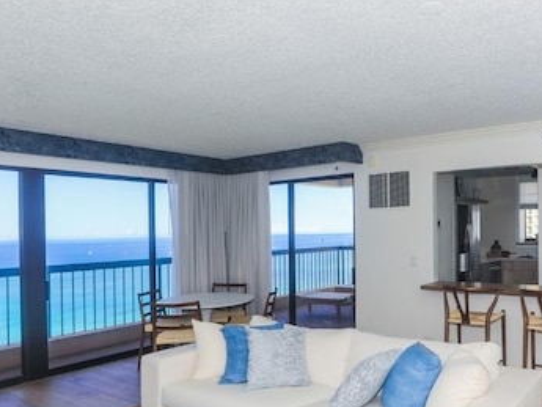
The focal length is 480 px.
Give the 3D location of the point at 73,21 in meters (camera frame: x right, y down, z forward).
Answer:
(-0.92, -0.87, 2.60)

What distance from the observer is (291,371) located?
316 centimetres

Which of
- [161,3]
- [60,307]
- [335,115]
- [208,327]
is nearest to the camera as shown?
[161,3]

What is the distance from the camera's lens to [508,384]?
94.9 inches

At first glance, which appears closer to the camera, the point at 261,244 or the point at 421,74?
the point at 421,74

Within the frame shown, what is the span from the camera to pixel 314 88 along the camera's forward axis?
139 inches

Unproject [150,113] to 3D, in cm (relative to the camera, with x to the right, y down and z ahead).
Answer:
(-99, -76, 447)

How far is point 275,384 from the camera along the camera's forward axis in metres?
3.13

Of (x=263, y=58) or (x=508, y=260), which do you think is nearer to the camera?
(x=263, y=58)

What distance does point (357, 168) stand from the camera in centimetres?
583

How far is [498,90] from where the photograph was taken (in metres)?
3.34

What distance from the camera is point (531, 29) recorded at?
231cm

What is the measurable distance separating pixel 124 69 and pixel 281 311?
5.28 meters

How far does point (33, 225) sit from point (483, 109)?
4550mm

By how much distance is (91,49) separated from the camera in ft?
9.78

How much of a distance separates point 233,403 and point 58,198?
3.74 metres

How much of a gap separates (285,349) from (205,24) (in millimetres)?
2043

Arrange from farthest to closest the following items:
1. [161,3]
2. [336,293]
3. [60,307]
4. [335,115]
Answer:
1. [336,293]
2. [60,307]
3. [335,115]
4. [161,3]

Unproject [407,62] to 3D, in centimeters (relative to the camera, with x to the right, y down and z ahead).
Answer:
(84, -86, 290)

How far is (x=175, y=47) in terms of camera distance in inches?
113

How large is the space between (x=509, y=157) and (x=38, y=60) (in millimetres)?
3955

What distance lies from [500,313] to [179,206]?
4.17 metres
